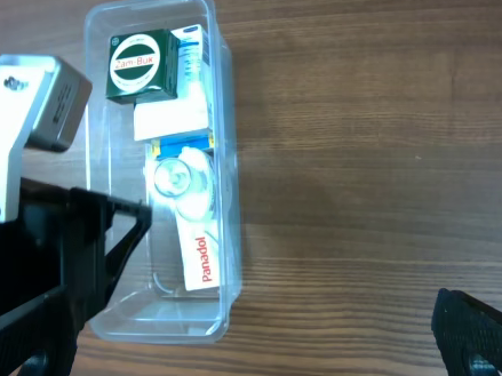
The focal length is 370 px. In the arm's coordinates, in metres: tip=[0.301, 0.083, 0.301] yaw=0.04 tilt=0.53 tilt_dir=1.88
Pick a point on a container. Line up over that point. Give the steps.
Container: at (158, 312)
Where the gripper would land: (311, 224)
Offset right in the picture ≈ -0.155 m
Offset up in the picture ≈ -0.089 m
Picture right, in the arm's axes = (cos(yaw), sin(yaw)) = (cos(0.04), sin(0.04)) = (0.999, 0.040)
Picture up, in the arm's axes = (-sin(yaw), cos(yaw)) = (-0.040, 0.999)
Move = offset right × picture right + offset up × picture up = -0.155 × (0.999, 0.040) + (-0.089) × (-0.040, 0.999) = (-0.151, -0.095) m
Target = tip + move = (0.301, 0.083) + (-0.151, -0.095) = (0.150, -0.012) m
Distance to move = √((-0.151)² + (-0.095)²) = 0.178 m
Lined up before the move (within 0.02 m)? 0.178 ≥ 0.02, so no
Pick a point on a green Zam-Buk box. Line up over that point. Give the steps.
Green Zam-Buk box: at (143, 55)
Where the gripper would land: (311, 224)
Offset right in the picture ≈ -0.150 m
Offset up in the picture ≈ 0.161 m
Picture right, in the arm's axes = (cos(yaw), sin(yaw)) = (cos(0.04), sin(0.04)) = (0.999, 0.040)
Picture up, in the arm's axes = (-sin(yaw), cos(yaw)) = (-0.040, 0.999)
Move = offset right × picture right + offset up × picture up = -0.150 × (0.999, 0.040) + 0.161 × (-0.040, 0.999) = (-0.156, 0.155) m
Target = tip + move = (0.301, 0.083) + (-0.156, 0.155) = (0.145, 0.238) m
Distance to move = √((-0.156)² + 0.155²) = 0.220 m
Lined up before the move (within 0.02 m)? 0.220 ≥ 0.02, so no
